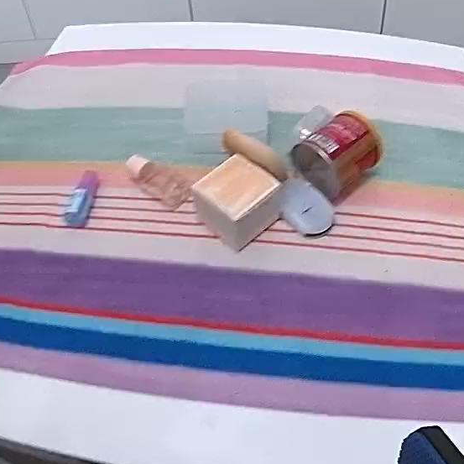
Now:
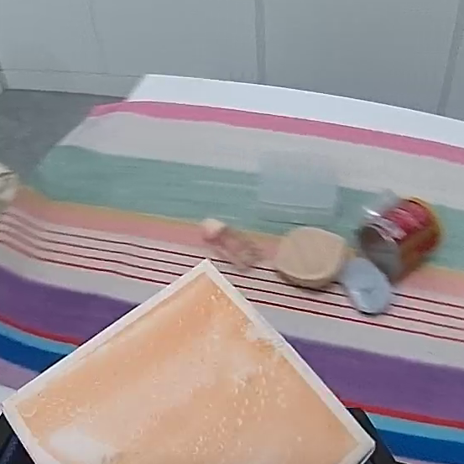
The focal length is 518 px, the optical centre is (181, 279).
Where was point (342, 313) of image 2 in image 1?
[282, 238]
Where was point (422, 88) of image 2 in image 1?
[359, 18]
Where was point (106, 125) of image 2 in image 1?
[27, 80]
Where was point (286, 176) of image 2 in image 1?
[212, 105]
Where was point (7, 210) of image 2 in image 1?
out of view
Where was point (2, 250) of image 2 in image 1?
out of view
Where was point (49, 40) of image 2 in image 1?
out of view
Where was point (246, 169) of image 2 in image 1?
[171, 104]
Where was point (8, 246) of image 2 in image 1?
out of view
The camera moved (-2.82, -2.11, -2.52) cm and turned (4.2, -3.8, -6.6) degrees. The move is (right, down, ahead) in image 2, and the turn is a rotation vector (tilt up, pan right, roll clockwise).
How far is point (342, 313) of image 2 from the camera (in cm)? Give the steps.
Same point in image 1: (282, 238)
Lens distortion: too large to triangulate
Estimated depth ≈ 43.7 cm
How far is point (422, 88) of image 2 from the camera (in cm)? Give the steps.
Same point in image 1: (359, 18)
Lens distortion: too large to triangulate
Estimated depth ≈ 108.4 cm
